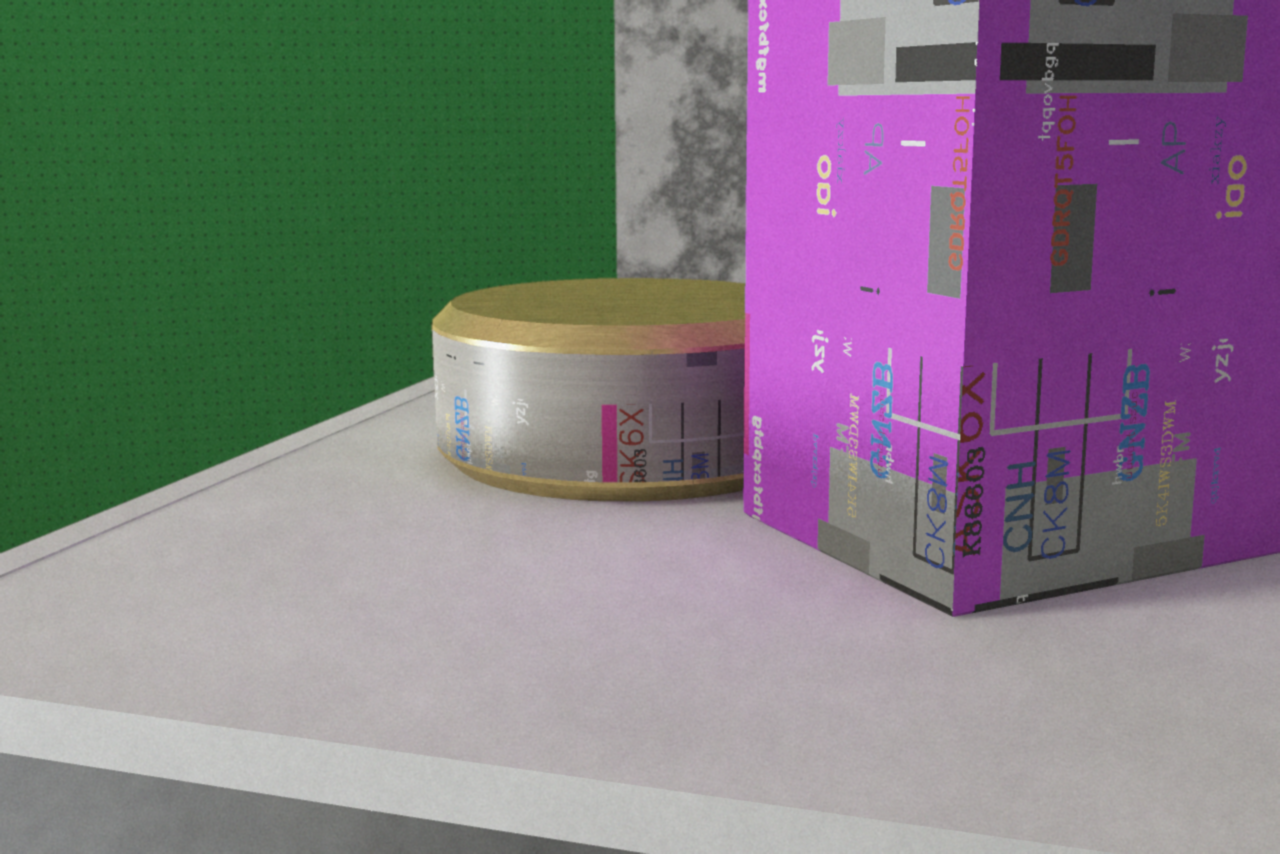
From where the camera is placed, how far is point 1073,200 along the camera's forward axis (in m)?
0.211

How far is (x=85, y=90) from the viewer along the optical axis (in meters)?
2.654

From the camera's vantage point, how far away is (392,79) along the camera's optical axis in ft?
9.110

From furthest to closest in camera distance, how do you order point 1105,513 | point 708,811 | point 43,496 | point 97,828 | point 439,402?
1. point 43,496
2. point 439,402
3. point 97,828
4. point 1105,513
5. point 708,811

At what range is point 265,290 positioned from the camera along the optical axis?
2805 mm

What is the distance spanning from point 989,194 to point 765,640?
0.072m

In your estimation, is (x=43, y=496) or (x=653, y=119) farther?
(x=43, y=496)

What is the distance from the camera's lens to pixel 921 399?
0.218 metres

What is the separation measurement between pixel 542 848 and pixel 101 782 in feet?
0.800

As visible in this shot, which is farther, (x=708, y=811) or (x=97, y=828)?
(x=97, y=828)

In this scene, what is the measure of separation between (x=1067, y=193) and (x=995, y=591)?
6.1 cm

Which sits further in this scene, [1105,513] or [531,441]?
[531,441]

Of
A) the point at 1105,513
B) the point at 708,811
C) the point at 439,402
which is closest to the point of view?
the point at 708,811

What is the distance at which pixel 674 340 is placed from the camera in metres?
0.273

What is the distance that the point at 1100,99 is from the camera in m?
0.210

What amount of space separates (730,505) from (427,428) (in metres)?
0.098

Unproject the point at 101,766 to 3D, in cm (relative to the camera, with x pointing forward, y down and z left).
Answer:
(18.8, 4.5, 7.1)

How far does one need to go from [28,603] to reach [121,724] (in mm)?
51

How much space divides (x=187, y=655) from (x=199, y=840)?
0.112 meters

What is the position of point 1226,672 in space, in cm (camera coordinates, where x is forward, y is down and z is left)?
(19.6, 3.4, -8.0)

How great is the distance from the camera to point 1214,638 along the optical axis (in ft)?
0.684

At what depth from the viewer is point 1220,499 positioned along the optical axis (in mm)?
237

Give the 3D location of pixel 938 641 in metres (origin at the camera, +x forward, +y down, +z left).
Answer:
(0.208, 0.031, -0.043)
